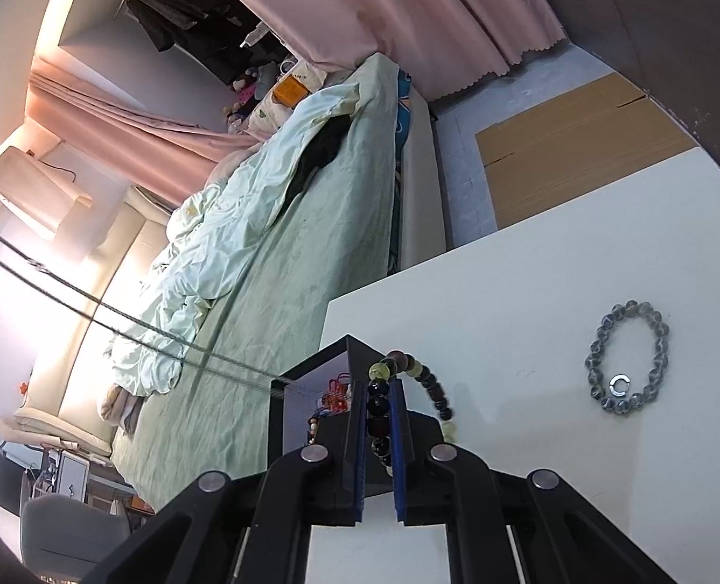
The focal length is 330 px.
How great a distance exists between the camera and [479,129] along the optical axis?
46.94 inches

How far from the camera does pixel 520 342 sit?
214mm

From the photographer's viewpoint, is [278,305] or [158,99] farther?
[158,99]

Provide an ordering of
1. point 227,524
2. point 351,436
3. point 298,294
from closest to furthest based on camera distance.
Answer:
point 227,524, point 351,436, point 298,294

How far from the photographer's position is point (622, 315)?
0.161m

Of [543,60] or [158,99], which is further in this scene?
[158,99]

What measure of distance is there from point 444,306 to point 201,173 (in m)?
2.213

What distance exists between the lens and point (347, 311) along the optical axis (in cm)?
38.4

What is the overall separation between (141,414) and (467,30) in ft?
6.839

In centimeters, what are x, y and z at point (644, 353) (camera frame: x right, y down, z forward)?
(17.2, 3.5, 14.2)

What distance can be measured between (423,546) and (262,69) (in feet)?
8.973

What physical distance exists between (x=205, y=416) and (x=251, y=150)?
61.11 inches

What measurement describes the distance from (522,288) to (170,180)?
243.2 cm

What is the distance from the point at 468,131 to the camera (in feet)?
4.057

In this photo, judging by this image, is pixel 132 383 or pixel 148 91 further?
pixel 148 91

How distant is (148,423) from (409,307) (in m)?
1.039

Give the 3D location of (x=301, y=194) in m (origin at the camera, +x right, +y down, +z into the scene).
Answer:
(-0.136, -0.226, 0.739)

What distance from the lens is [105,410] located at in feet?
3.436

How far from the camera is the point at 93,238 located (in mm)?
1790

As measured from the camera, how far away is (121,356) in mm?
1118

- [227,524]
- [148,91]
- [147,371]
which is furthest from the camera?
[148,91]

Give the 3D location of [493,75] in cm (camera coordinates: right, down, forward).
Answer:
(66.9, -113.7, 134.2)

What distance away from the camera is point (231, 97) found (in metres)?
2.153
